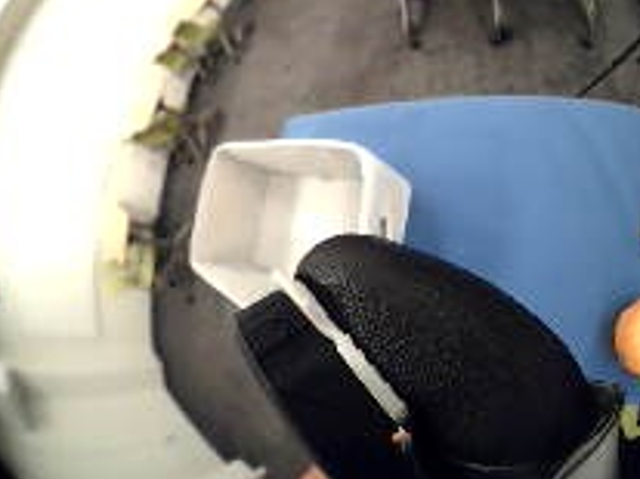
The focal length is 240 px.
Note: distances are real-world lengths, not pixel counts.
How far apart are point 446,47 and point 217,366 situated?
2.62m

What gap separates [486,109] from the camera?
11.26 inches

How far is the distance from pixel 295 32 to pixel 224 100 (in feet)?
3.09

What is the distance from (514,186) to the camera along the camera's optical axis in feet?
0.90

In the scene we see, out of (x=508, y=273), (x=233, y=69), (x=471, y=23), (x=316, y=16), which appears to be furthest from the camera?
(x=233, y=69)

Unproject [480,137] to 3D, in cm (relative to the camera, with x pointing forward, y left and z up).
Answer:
(29.5, -24.5, 13.8)

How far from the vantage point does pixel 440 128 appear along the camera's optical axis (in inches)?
12.90

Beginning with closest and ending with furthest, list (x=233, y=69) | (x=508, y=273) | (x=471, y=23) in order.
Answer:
(x=508, y=273), (x=471, y=23), (x=233, y=69)

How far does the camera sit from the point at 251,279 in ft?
1.41

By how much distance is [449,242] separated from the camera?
0.33m

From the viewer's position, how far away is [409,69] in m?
1.02

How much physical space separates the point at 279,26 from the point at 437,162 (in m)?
2.28

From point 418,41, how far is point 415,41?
1.9 centimetres

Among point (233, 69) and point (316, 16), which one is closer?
point (316, 16)

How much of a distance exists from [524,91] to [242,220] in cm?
126.6

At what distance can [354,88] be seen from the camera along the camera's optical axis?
1.20 meters

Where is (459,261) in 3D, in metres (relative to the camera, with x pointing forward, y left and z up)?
(0.320, -0.195, -0.039)

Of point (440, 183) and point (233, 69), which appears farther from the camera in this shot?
point (233, 69)

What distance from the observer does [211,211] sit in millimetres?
442

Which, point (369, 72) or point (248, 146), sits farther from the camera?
point (369, 72)

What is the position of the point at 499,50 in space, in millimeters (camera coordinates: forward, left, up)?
(754, -921, 850)

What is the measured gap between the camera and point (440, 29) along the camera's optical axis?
898mm

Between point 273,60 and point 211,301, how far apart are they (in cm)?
204.2
